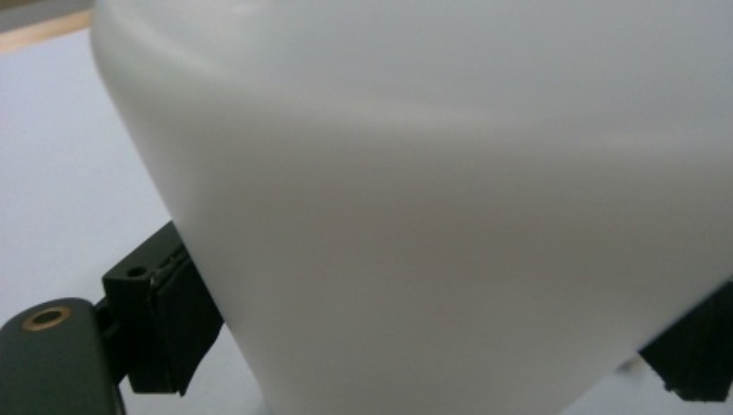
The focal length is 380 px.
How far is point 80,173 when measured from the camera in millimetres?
192

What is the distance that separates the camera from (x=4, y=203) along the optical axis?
177mm

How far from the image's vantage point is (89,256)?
0.522ft

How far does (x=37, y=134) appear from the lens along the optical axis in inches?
8.33

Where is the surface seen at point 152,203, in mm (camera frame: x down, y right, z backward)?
(-2, -103, -180)

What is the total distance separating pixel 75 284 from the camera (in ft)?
0.494

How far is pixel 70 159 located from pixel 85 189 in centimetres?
2.8

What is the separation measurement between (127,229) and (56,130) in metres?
0.099

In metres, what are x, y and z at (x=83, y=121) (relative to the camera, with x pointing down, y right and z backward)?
(-0.051, -0.167, -0.220)

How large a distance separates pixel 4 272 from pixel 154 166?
72 millimetres

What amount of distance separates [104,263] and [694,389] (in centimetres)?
19.1

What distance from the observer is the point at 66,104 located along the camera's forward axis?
0.760 ft

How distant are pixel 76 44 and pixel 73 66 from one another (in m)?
0.037

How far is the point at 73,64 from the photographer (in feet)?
0.863

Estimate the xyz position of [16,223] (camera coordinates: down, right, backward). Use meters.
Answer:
(0.007, -0.159, -0.169)

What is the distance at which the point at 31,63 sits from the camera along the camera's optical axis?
263 millimetres

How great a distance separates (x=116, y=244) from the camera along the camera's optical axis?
164mm
